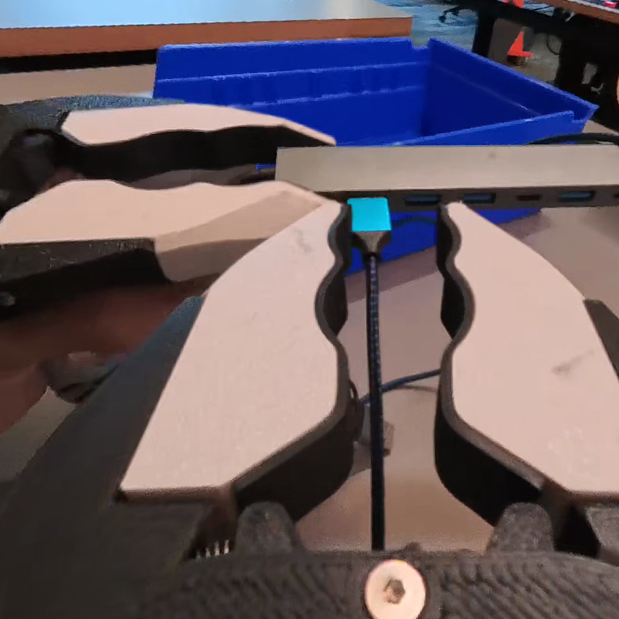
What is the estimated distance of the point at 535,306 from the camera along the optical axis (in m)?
0.087

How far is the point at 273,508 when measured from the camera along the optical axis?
66 millimetres

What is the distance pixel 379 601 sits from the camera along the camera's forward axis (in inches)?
2.18

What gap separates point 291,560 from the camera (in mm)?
58

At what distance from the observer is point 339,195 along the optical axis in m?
0.155

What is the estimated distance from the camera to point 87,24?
0.621 meters

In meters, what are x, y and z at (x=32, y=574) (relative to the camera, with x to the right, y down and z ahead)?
(-0.028, 0.027, 0.066)

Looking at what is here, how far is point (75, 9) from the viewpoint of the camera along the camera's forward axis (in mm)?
673

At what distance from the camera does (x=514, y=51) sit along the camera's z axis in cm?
316.2

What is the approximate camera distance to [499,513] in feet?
0.240
